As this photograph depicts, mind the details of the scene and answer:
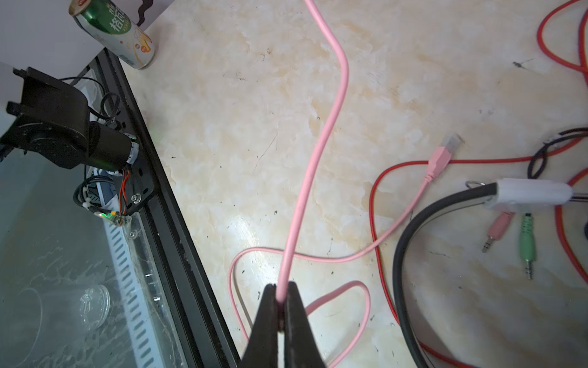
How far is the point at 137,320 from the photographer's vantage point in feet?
0.925

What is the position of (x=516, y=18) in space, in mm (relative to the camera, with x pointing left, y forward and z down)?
(-239, 238, -168)

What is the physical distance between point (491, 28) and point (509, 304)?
261mm

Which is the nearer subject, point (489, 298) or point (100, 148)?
point (489, 298)

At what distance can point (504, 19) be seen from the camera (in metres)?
0.241

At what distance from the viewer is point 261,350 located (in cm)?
6.2

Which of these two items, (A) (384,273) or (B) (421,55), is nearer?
(A) (384,273)

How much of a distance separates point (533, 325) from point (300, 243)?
0.196m

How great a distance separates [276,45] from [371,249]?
29.9cm

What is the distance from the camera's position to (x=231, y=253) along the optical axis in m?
0.271

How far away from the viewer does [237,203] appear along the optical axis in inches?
11.14

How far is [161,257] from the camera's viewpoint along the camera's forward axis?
0.970ft

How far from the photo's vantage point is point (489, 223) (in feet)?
0.687

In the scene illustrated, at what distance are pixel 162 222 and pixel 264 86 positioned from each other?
24.3cm

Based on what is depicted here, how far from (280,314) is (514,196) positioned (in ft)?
0.614

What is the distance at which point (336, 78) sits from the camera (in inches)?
11.09

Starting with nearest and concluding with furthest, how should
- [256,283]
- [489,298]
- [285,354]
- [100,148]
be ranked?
[285,354], [489,298], [256,283], [100,148]

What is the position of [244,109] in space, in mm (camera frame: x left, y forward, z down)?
(75, 312, -105)

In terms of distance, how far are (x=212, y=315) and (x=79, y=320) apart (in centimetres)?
22.1

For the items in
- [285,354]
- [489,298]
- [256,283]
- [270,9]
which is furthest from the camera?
[270,9]

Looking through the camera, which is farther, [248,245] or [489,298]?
[248,245]

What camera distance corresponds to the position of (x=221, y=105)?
1.071 feet

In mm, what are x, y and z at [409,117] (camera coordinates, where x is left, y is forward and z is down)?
(-129, 247, -71)
